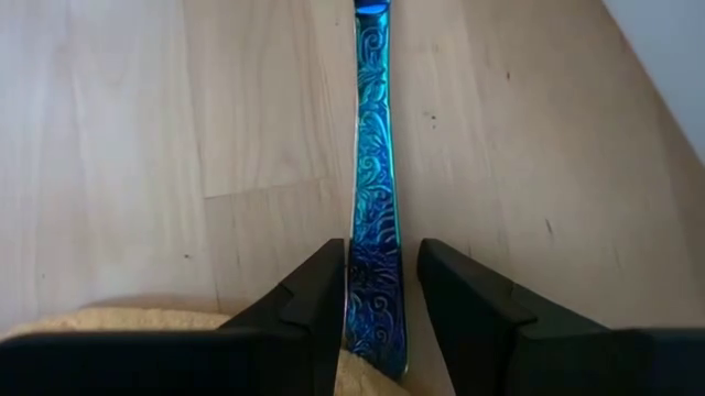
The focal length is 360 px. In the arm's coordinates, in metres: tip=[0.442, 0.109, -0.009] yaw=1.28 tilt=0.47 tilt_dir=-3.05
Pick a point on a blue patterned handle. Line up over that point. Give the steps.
Blue patterned handle: at (372, 165)
Going straight down, the gripper lands at: (387, 258)
Gap right in the picture ≈ -0.002 m
Gap up in the picture ≈ 0.028 m
Picture right, in the arm's axes = (cos(yaw), sin(yaw)) = (cos(1.28), sin(1.28)) = (0.287, 0.958)
Picture up, in the arm's axes = (-sin(yaw), cos(yaw)) = (-0.958, 0.287)
Move = gap right · picture right + gap up · picture up = -0.002 · (0.287, 0.958) + 0.028 · (-0.958, 0.287) = (-0.027, 0.006) m
New position = tip + move = (0.442, 0.109) + (-0.027, 0.006) = (0.415, 0.115) m
Length of the move = √((-0.027)² + 0.006²) = 0.028 m
Lined up before the move (within 0.02 m)? 0.028 ≥ 0.02, so no
